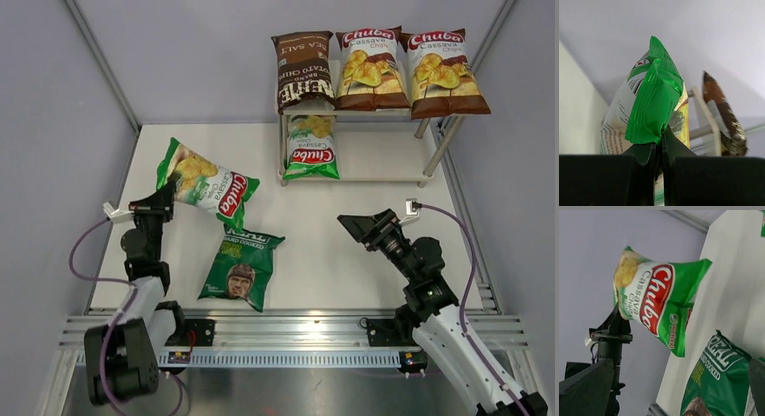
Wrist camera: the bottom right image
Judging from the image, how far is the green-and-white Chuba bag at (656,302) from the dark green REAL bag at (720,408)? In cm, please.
about 20.4 cm
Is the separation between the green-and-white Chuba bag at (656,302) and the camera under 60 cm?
yes
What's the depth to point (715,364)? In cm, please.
about 40.1 cm
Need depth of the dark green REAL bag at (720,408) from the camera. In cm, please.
about 37.1 cm
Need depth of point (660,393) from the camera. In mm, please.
about 813 mm
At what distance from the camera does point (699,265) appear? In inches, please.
about 15.2 in
